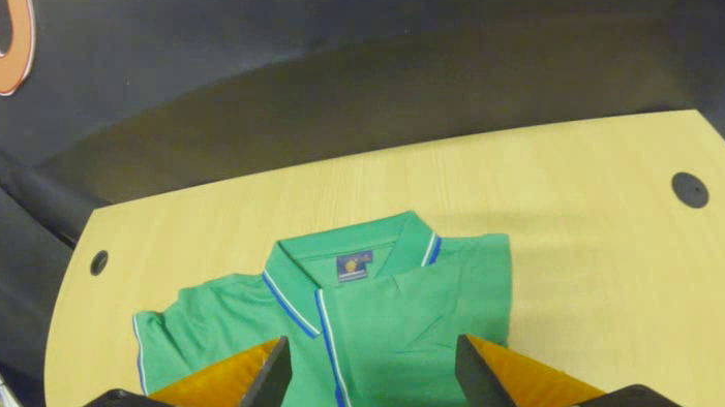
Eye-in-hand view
the point at column 582, row 29 camera range	8.3 inches
the point at column 474, row 326 distance from viewpoint	9.3 inches
the point at column 466, row 312 range from camera	9.7 inches
sensor-to-point at column 139, row 157 distance	15.3 inches
est. distance the point at column 139, row 157 to the point at column 474, row 326	18.5 inches
the point at column 350, row 351 depth (from camera)	9.7 inches
the point at column 177, row 237 distance to camera	16.1 inches
sensor-to-point at column 141, row 208 distance	19.0 inches
